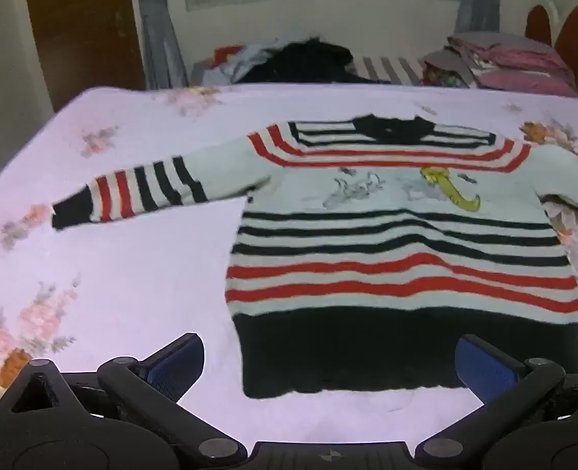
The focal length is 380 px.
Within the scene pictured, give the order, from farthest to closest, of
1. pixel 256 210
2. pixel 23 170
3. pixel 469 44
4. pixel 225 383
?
1. pixel 469 44
2. pixel 23 170
3. pixel 256 210
4. pixel 225 383

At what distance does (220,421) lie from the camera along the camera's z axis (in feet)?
1.01

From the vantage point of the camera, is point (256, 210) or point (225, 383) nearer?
point (225, 383)

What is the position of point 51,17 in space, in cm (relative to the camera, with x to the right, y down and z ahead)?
(-164.3, -145.1, 189.8)

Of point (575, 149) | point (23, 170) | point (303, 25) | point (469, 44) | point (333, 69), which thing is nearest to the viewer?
point (575, 149)

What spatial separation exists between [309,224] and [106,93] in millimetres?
801

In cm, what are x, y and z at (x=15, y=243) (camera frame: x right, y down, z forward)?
(-46.3, 1.0, 52.1)

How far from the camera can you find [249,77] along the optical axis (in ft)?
4.96

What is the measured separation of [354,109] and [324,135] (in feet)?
0.47

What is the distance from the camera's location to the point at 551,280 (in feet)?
1.24

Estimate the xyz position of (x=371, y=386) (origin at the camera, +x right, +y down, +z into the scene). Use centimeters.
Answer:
(7.2, 13.7, 32.1)

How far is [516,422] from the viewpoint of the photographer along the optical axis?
0.206 ft

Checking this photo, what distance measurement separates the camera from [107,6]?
1.88 meters

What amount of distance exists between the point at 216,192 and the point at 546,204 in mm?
509

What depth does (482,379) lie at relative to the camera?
0.355ft

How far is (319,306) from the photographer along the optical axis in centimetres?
39.3

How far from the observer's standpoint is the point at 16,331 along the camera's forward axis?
0.39 metres

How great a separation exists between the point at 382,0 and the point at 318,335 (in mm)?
2105

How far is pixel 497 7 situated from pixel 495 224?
2015 millimetres

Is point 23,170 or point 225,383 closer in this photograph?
point 225,383

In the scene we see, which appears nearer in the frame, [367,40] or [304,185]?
[304,185]

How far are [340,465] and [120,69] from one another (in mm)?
2618

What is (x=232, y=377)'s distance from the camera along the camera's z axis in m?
0.34
